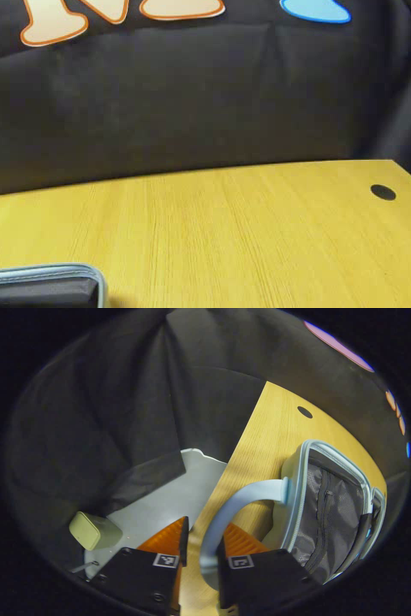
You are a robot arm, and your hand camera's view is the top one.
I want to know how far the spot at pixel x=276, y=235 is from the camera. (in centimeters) It's about 44.9 cm away.
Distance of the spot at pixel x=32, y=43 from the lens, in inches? 18.3 in from the camera.
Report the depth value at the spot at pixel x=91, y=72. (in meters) I'd estimate 0.512 m.
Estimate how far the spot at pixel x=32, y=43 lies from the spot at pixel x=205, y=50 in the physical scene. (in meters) Roughly 0.297 m.
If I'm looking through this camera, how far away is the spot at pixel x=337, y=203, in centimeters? 53.6 cm from the camera.
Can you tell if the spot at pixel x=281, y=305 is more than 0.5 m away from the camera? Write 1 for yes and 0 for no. 0
